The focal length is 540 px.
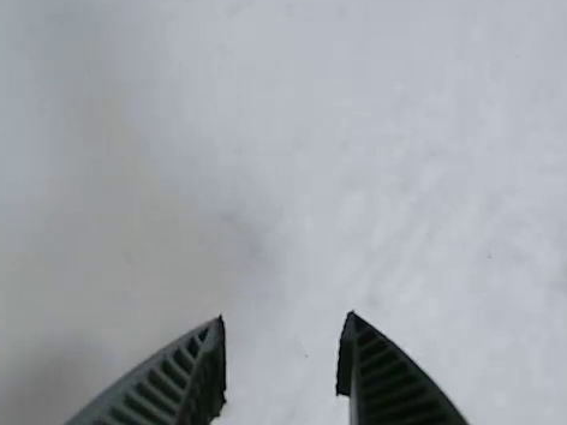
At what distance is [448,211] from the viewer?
6.70 inches

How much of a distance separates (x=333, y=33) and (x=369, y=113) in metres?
0.029

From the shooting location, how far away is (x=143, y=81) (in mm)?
173

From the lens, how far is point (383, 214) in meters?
0.169

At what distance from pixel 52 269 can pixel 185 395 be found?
0.279 feet

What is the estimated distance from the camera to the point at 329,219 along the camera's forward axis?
16.8 cm

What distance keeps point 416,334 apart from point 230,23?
11.3cm

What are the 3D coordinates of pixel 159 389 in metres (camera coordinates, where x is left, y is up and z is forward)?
(0.023, -0.033, 0.100)

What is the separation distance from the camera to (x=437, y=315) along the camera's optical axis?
165 millimetres

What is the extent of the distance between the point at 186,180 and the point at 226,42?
4.7cm

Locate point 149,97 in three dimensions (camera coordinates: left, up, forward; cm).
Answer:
(4.3, 3.7, 17.2)

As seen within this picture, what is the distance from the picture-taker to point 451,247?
6.63 inches

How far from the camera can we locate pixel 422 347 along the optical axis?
0.535 ft

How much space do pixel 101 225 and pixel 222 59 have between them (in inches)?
2.57

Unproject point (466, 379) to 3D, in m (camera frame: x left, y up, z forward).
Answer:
(-0.053, -0.049, 0.162)

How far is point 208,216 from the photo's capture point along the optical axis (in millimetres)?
167

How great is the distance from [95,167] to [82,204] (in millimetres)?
12

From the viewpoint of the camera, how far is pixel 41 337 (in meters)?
0.159
